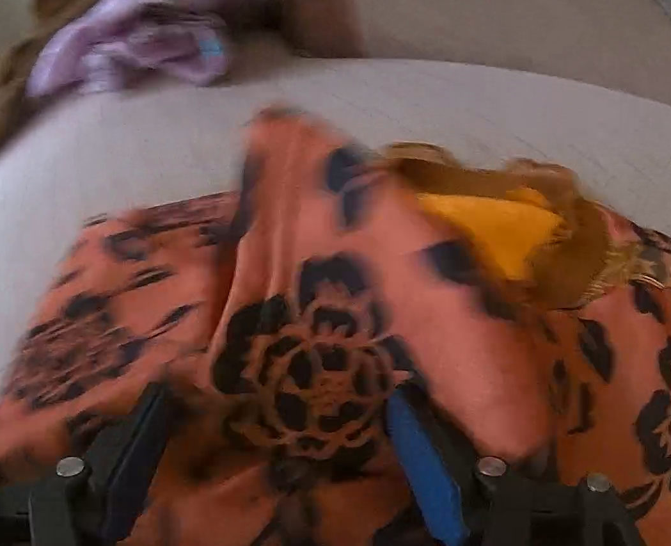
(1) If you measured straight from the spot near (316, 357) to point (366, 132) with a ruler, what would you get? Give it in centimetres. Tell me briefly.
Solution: Roughly 18.5 centimetres.
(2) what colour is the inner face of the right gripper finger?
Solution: It's blue.
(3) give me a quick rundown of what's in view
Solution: A piece of orange fabric with a dark floral print is spread over a pale, curved-edge surface, with its middle raised into a fold. Two gripper fingers reach in from the bottom, and a brown and yellow section of cloth shows behind the fold. A crumpled light purple item sits near the far edge at the upper left.
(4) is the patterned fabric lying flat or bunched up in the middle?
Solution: Bunched up into a peak
